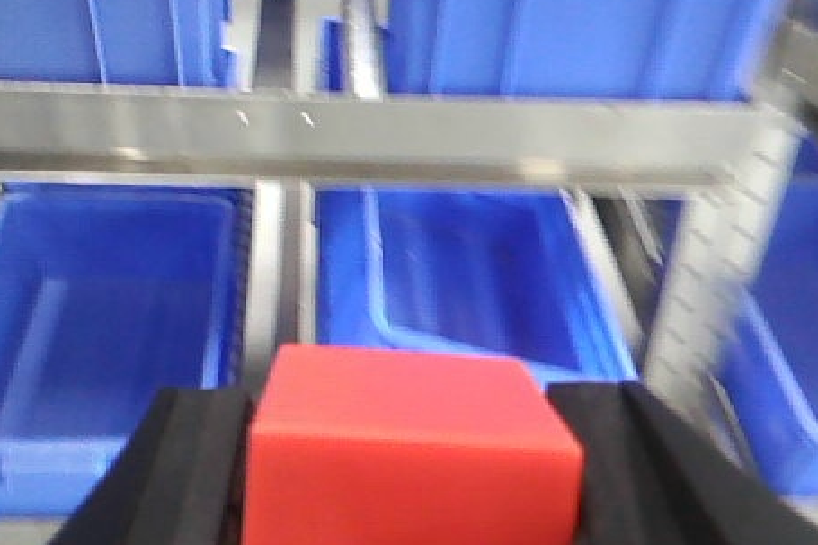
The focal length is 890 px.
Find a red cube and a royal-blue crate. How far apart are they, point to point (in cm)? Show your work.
Red cube: pixel (416, 479), depth: about 8.8 cm
Royal-blue crate: pixel (96, 303), depth: about 128.7 cm
Difference in the image plane: about 44.6 cm
Depth difference = 128.7 - 8.8 = 119.9 cm
Straight-line distance = sqrt(difference in the image plane^2 + depth difference^2) = sqrt(44.6^2 + 119.9^2) = 127.9 cm
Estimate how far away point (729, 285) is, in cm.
88.5
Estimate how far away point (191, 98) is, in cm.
72.4
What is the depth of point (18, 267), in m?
1.182
